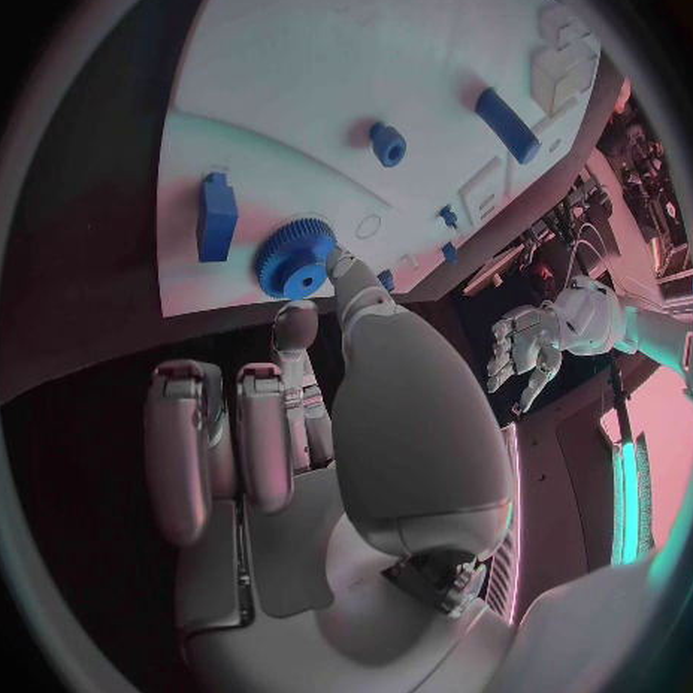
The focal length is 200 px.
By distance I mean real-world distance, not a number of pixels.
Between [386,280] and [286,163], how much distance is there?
7.16 inches

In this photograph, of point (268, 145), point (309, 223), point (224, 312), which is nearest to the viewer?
point (268, 145)

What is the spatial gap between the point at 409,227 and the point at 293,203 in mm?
133

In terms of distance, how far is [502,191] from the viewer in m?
0.185

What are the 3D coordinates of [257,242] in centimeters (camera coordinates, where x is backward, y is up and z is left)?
(-11.7, 5.4, 5.7)

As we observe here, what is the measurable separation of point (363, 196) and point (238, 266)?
97 mm

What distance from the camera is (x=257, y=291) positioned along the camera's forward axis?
0.161 meters

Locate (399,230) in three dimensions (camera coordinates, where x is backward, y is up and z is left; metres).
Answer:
(-0.189, 0.094, -0.054)

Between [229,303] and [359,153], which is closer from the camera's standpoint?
[359,153]

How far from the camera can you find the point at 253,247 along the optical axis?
11.8cm

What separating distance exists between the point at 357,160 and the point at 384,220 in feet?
0.233

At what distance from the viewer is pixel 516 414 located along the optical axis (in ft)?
7.355

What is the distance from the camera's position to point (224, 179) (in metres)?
0.068

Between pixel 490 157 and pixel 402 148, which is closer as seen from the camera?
pixel 402 148

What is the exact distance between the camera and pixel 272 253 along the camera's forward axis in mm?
116

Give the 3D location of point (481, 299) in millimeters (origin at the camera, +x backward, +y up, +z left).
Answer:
(-2040, 445, -1584)

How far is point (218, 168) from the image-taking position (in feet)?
0.215

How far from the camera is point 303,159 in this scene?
85 mm

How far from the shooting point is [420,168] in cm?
12.2

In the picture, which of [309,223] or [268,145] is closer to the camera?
[268,145]

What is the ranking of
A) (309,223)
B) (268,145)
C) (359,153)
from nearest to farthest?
(268,145), (359,153), (309,223)

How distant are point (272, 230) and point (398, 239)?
137 mm

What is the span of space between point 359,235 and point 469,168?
0.119 m
